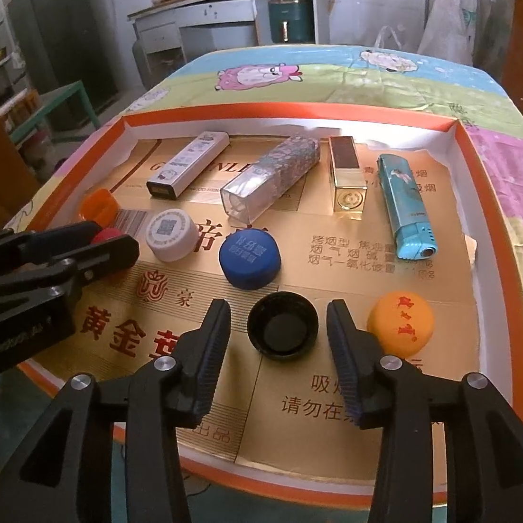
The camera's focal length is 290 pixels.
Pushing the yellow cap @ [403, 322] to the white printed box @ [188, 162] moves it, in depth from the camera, farther
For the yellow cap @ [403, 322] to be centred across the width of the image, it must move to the left.
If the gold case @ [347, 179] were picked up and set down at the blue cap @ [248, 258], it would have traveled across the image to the left.
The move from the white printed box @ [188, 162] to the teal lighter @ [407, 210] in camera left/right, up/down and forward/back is 13.5 centimeters right, 3.7 centimeters down and 4.8 centimeters back.
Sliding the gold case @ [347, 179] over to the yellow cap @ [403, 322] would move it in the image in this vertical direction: down.
